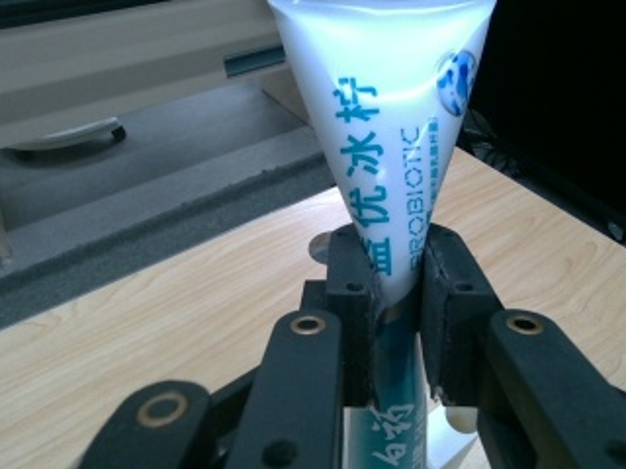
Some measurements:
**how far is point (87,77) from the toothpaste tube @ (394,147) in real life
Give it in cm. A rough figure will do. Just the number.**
133

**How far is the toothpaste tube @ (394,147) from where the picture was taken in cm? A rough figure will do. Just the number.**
8

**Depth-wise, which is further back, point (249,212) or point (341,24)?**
point (249,212)

